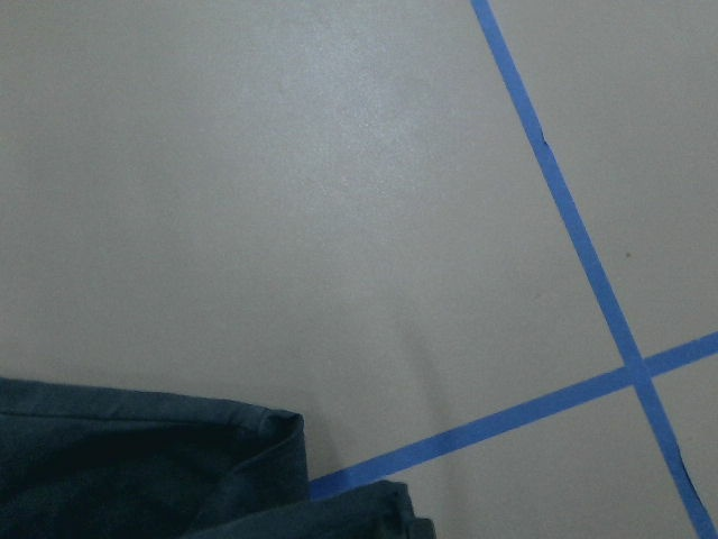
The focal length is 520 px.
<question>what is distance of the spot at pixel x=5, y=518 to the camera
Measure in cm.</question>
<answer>23.3 centimeters</answer>
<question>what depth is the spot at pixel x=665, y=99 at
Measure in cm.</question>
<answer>29.4 centimeters</answer>
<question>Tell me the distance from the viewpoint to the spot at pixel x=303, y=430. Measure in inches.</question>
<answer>9.6 inches</answer>
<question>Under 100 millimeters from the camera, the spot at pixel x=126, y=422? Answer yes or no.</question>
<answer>no</answer>
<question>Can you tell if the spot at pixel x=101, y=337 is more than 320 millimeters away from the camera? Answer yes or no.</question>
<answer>no</answer>
